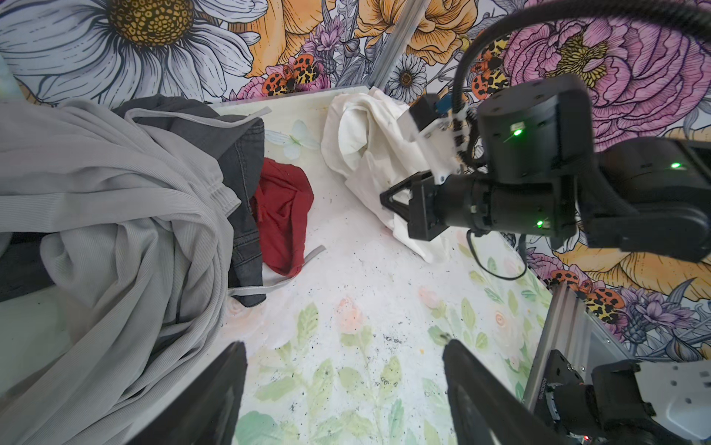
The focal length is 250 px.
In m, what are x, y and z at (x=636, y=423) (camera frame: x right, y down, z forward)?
(0.363, 0.244, 0.313)

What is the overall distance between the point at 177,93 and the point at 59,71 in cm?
14.1

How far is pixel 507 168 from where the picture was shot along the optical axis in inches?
8.03

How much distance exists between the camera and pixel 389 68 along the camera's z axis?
748 millimetres

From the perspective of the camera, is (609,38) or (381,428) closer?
(381,428)

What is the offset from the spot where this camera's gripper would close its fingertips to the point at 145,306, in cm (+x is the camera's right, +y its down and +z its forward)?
(-15.7, 1.7, 10.2)

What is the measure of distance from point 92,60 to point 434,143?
1.506 ft

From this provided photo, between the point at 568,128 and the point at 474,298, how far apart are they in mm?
383

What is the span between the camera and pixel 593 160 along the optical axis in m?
0.181

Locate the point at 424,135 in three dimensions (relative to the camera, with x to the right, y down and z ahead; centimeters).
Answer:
(8.6, -8.3, 27.8)

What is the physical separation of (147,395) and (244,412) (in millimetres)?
97

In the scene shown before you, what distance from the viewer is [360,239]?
0.447 m

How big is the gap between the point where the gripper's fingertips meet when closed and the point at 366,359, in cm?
28.9

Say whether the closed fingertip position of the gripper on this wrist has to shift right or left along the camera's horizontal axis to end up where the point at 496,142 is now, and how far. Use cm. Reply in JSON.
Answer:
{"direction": "right", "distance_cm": 11.9}

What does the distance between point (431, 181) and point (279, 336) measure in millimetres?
257

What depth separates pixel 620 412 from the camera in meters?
0.323

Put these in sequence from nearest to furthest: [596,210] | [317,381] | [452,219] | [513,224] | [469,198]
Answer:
[596,210], [513,224], [469,198], [452,219], [317,381]

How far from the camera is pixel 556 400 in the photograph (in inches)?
15.87

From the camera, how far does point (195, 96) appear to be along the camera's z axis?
1.519ft

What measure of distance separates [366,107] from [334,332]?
35.7 centimetres

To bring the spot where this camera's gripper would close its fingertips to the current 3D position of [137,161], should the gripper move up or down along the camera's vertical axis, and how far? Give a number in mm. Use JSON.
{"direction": "up", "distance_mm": 88}

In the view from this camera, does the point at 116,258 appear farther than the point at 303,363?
No

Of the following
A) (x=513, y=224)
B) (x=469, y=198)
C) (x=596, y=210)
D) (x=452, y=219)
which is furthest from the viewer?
(x=452, y=219)

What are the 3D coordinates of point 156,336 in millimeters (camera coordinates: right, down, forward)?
(-160, 96, 210)

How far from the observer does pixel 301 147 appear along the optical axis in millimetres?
504

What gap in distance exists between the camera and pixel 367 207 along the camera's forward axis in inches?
19.37

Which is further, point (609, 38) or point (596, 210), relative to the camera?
point (609, 38)
